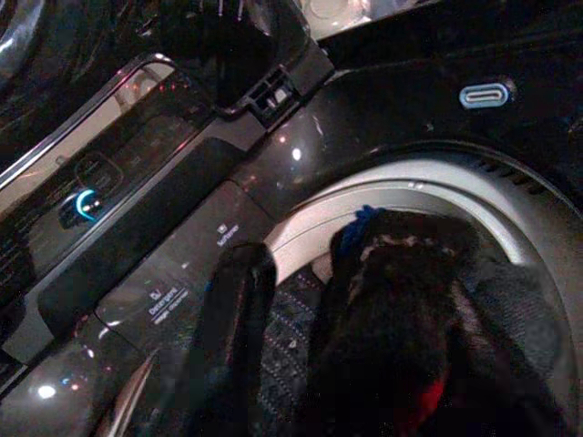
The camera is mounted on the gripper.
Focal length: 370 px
distance camera to the panel at (108, 199) (mm): 384
camera-to-dark garment at (410, 309) distance (mm): 63
distance from camera to the point at (222, 351) (mm): 66
the point at (6, 327) depth from viewpoint (mm): 362
